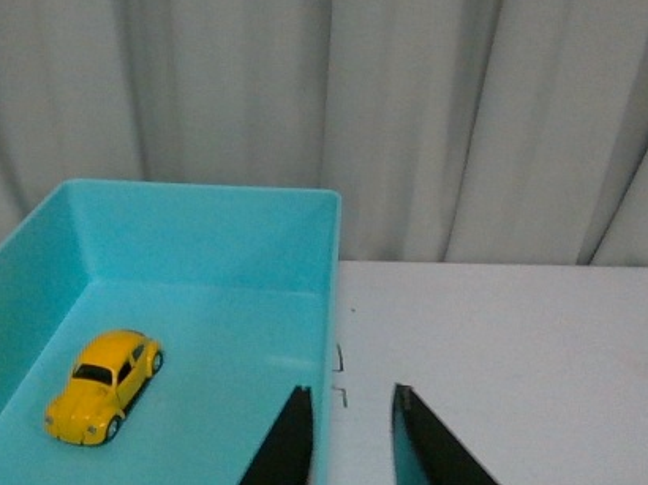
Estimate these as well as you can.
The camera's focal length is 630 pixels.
Q: Does the yellow beetle toy at x=101, y=384 fall at a range of less than 0.87 meters from the camera? True or false?
A: True
Q: Quick one: depth of the spot at x=484, y=293?
A: Approximately 0.595 meters.
Q: What is the distance between the camera and the spot at x=52, y=255?
A: 0.499 meters.
Q: How far off is the spot at x=45, y=150 from whoever took this picture?
A: Estimated at 0.562 meters.
Q: Camera distance of the spot at x=400, y=11?
A: Its depth is about 0.494 meters.
Q: What's the camera's distance to the spot at x=455, y=319?
A: Looks like 0.555 meters.
Q: How long would a straight line from the spot at x=484, y=293 to the yellow beetle toy at x=101, y=384 be?
A: Roughly 0.354 meters.
